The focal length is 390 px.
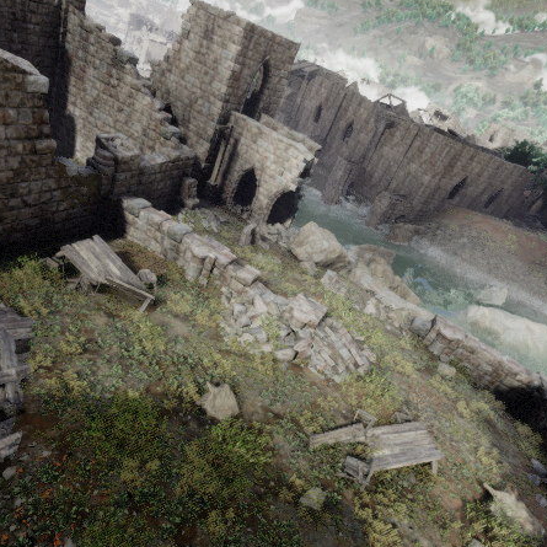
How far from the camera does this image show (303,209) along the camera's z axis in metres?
43.0

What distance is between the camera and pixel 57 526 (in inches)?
265

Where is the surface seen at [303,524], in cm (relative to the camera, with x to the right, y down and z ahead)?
(63, 555, 847)

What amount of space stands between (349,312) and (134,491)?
11.7 metres

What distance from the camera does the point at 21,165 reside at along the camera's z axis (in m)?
12.2

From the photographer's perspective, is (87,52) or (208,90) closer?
(87,52)

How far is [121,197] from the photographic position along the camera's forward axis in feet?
54.1

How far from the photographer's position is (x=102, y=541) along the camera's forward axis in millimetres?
6497

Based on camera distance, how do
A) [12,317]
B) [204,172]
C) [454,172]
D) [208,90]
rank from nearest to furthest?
[12,317] < [208,90] < [204,172] < [454,172]

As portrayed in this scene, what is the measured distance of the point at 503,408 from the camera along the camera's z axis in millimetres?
15571

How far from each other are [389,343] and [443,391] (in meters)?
2.62

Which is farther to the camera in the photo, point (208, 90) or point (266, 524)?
point (208, 90)

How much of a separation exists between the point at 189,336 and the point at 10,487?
645cm

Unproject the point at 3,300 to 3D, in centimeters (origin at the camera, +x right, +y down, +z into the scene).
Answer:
(-815, 82, 1128)

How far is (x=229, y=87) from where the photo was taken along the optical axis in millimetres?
23194

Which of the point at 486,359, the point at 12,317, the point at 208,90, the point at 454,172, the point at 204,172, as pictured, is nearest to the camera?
the point at 12,317

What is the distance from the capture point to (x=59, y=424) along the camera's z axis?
847cm

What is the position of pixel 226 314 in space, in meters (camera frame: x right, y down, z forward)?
(-1.75, 1.51, 14.31)

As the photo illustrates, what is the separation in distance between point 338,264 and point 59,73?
1882 centimetres

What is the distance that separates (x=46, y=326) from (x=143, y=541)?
6.71m

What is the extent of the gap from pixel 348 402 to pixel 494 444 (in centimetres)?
515

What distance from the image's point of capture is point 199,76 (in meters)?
23.8

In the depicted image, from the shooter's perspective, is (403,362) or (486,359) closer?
(403,362)
